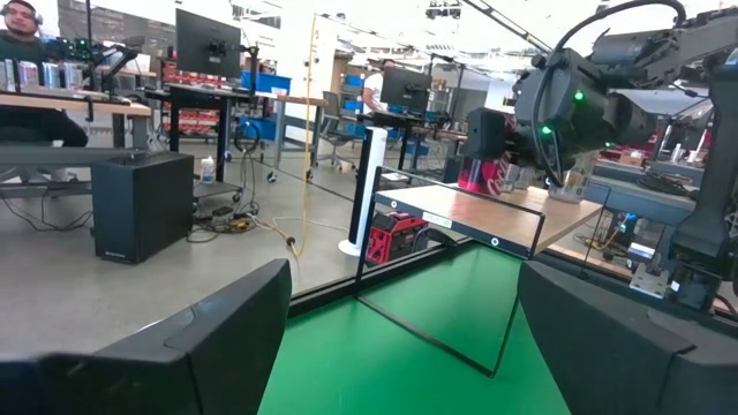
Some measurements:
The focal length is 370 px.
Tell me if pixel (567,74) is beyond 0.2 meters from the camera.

Yes.

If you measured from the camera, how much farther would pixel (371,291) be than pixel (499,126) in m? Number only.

0.080

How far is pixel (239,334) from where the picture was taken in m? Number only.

0.073

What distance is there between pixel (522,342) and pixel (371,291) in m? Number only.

0.204

